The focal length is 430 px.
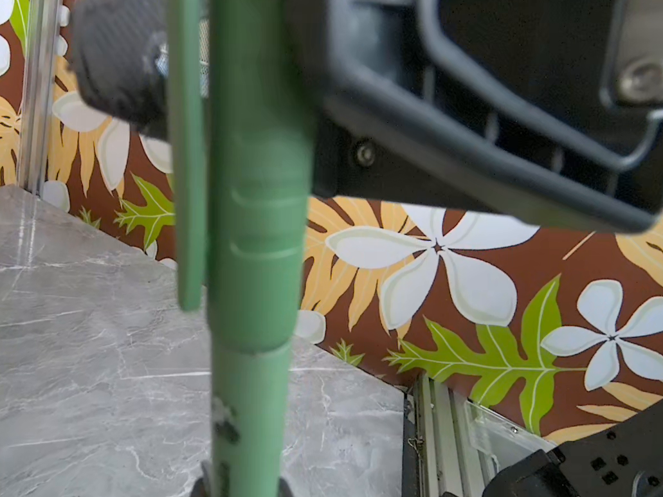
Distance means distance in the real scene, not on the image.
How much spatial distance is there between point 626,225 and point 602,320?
615mm

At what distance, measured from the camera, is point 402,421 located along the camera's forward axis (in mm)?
593

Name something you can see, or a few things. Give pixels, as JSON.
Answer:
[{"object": "matching green clip cap", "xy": [258, 253]}, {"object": "slim green plastic pen", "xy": [249, 427]}]

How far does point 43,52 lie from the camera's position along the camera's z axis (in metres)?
0.603

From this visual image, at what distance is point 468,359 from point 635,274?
0.701ft

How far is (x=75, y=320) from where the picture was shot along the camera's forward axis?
0.464 m

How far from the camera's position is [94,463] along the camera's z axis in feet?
1.122

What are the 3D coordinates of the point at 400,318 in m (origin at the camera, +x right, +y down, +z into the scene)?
(0.093, 0.098, 0.674)

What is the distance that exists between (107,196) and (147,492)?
50.0 centimetres

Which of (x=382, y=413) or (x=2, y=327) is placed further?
(x=382, y=413)

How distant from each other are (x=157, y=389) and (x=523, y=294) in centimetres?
48.0

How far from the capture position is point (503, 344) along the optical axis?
662 millimetres

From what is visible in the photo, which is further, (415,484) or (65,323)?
(415,484)

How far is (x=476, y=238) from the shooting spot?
621 mm

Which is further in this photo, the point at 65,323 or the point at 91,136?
the point at 91,136

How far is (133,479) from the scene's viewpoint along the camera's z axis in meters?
0.349

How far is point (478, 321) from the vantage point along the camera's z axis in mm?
658

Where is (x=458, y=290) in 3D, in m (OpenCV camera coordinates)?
(0.165, 0.056, 0.647)
